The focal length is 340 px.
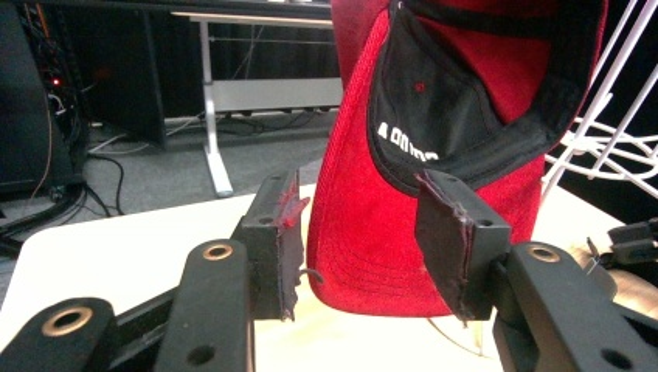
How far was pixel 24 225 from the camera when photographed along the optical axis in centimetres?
119.7

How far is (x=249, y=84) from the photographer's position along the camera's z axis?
66.11 inches

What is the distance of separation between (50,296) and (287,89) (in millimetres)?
1591

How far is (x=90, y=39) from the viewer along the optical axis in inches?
57.41

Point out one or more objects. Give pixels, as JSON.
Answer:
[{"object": "red brim", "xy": [365, 233]}]

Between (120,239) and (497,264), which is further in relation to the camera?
(120,239)

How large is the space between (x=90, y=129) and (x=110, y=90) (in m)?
0.426

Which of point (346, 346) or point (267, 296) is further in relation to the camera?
point (346, 346)

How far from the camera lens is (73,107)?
146.5 cm

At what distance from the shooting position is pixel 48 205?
4.283 feet

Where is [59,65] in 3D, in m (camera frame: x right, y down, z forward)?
(-1.198, -0.537, 1.486)

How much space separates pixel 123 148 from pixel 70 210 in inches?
20.62

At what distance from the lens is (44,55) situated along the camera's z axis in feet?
4.663

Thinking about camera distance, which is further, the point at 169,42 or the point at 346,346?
the point at 169,42

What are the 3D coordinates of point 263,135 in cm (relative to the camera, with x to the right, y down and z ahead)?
(-40.2, -31.0, 205.1)

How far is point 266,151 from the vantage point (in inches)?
74.05

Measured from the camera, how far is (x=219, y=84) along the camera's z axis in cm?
161.3

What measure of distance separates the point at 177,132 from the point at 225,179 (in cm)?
62.0
